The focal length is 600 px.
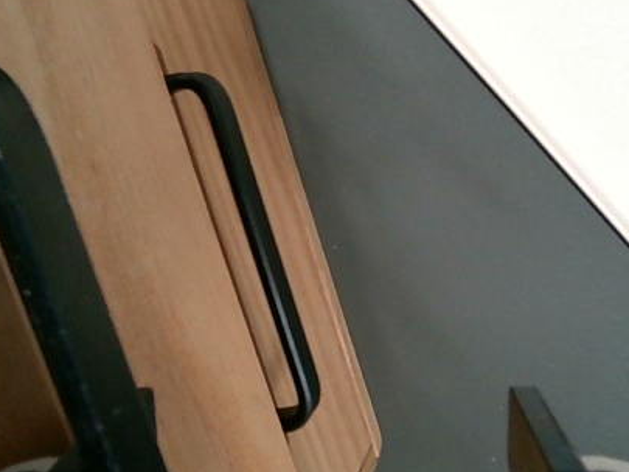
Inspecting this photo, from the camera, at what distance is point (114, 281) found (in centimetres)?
17.5

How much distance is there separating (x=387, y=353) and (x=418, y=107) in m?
0.166

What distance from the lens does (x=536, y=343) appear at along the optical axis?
369 mm

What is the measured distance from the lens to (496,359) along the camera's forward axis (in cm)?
38.1

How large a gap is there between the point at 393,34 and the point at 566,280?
17.9 cm

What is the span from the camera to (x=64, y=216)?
0.117m

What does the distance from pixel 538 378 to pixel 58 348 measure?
0.331 m

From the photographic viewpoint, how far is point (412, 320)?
39.4 centimetres

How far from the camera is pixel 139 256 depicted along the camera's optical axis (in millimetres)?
188

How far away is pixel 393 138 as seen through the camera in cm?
36.3

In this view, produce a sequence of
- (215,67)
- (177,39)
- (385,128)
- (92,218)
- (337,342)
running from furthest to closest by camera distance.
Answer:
(337,342) > (385,128) > (215,67) > (177,39) > (92,218)

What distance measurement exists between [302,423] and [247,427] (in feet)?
0.229

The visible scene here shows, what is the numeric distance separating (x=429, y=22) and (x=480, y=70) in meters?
0.041

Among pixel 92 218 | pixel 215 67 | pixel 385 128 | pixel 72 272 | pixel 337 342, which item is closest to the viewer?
pixel 72 272

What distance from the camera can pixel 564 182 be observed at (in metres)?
0.334

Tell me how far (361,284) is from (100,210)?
24.5 centimetres

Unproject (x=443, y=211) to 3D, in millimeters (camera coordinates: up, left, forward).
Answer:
(15, -80, 365)

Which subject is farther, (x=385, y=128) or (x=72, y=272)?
(x=385, y=128)

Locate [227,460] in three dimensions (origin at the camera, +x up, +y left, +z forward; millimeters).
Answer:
(-72, 28, 201)

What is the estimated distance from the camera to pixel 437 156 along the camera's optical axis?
0.356 meters

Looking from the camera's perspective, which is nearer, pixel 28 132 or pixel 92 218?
pixel 28 132

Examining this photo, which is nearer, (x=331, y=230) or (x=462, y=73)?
(x=462, y=73)

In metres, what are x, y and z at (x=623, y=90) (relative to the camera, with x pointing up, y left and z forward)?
(0.079, -0.168, 0.307)
